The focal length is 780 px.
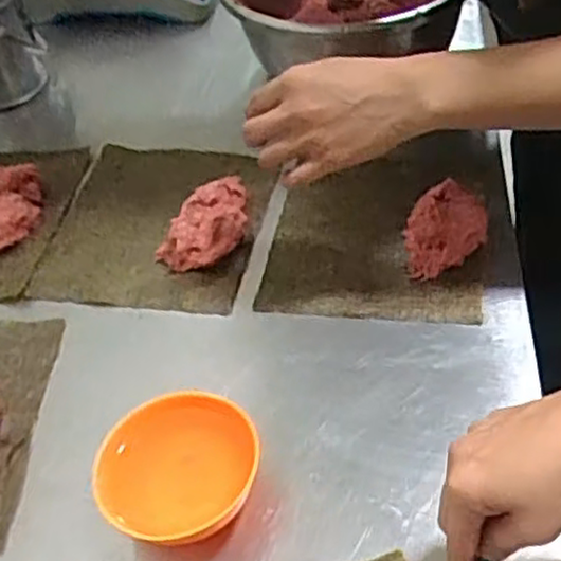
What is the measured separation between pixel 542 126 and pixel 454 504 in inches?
11.60

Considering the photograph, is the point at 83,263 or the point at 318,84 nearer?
the point at 318,84

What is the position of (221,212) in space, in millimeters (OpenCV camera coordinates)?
(-50, -60, 705)

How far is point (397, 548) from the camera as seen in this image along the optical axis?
19.50 inches

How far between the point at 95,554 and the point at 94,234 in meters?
0.30

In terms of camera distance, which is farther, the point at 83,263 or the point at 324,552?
the point at 83,263

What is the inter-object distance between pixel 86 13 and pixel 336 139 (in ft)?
1.97

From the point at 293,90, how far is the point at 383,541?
308mm

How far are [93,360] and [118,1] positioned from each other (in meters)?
0.55

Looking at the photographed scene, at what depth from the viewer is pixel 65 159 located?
2.729ft

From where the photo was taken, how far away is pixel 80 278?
2.311 feet

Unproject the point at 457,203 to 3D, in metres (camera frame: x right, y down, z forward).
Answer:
(0.153, -0.066, 0.664)

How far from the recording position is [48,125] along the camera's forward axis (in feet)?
3.15

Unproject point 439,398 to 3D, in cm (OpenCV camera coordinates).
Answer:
(11.8, 8.8, 57.1)

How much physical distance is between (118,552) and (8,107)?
1.856ft

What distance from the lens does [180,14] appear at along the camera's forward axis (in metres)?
1.01

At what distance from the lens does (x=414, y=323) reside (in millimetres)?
623

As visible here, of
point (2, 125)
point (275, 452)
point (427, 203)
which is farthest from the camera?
point (2, 125)

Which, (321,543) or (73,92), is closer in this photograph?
(321,543)

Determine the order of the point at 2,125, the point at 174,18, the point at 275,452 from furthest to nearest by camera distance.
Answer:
the point at 174,18
the point at 2,125
the point at 275,452

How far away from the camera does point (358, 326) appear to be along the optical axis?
62.7cm

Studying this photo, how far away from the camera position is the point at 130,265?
707 mm

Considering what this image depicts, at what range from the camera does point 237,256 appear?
0.70 metres
